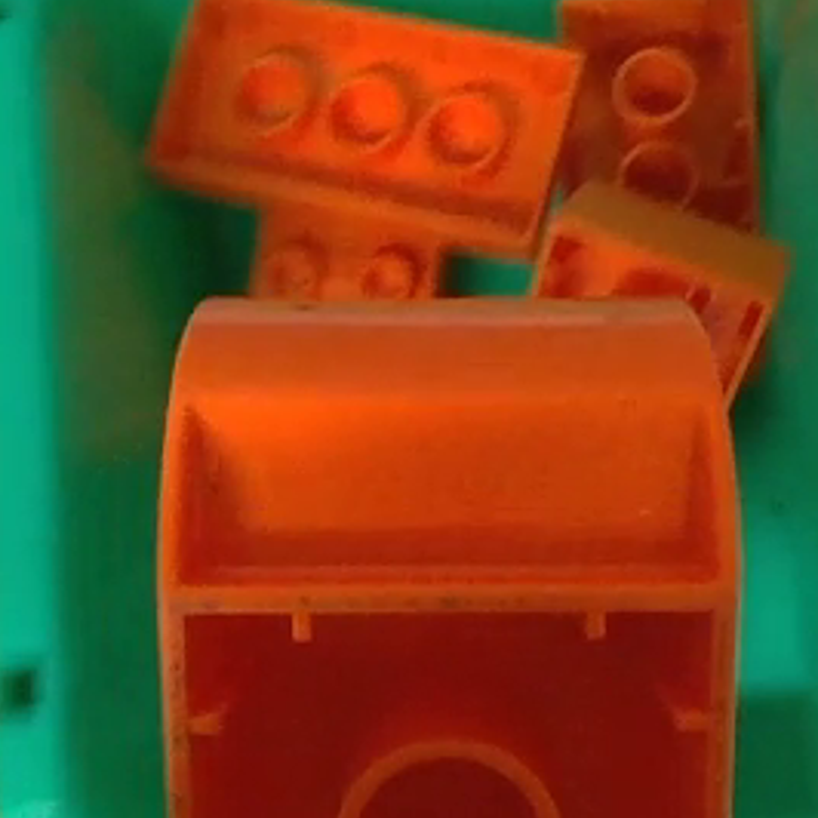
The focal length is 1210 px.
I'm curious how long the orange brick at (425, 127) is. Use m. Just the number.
0.06

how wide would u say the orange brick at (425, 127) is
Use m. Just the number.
0.03

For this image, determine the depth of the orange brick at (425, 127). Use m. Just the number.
0.19

